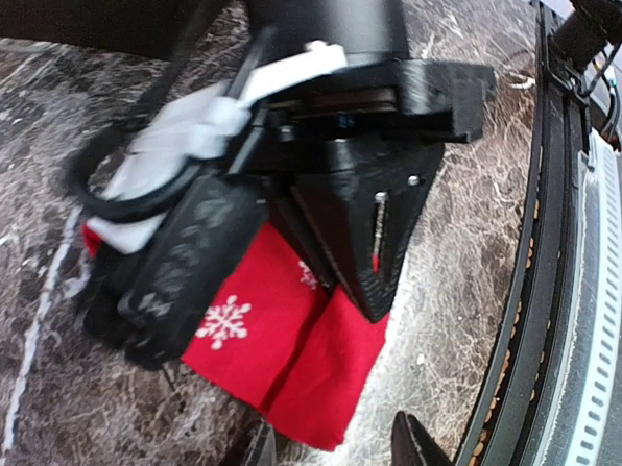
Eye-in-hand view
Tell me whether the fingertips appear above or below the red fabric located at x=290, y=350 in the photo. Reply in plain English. In the photo, the fingertips are below the red fabric located at x=290, y=350.
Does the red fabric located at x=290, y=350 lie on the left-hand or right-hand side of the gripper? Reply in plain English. Left, no doubt.
